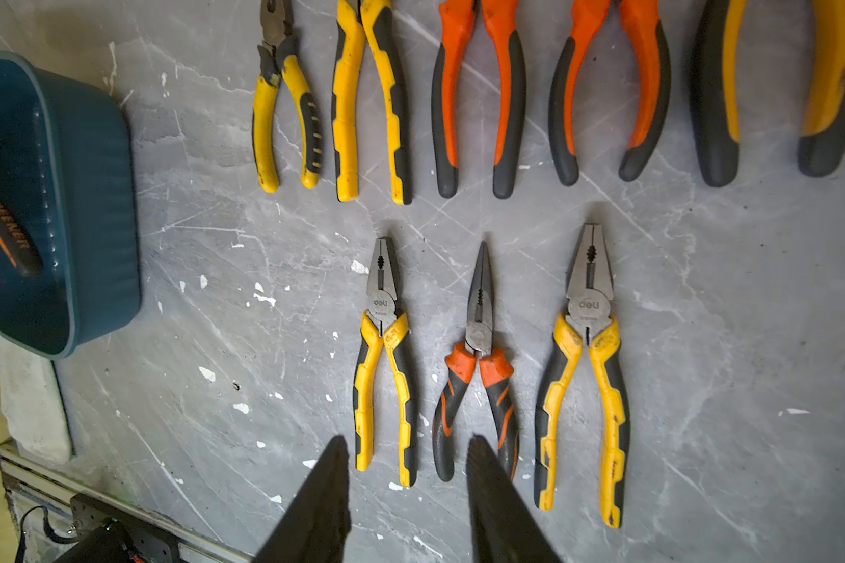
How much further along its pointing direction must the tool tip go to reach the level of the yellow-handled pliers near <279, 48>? 215 mm
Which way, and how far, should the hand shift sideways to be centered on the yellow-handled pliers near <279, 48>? left: 87 mm
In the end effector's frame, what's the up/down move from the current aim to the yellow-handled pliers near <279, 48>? up: 104 mm
